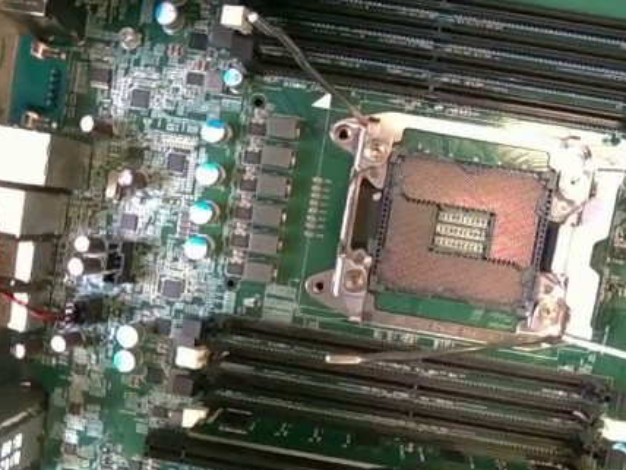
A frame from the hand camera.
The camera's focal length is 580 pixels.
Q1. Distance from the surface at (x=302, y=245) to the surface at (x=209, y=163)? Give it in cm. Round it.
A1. 4 cm

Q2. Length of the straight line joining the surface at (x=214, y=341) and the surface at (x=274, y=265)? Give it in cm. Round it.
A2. 4 cm

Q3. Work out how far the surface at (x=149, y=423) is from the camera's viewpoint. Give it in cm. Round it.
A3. 22 cm

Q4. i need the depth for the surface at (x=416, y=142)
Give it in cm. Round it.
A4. 21 cm

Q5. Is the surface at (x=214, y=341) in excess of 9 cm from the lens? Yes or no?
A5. Yes

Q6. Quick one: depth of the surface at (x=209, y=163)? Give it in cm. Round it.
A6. 21 cm

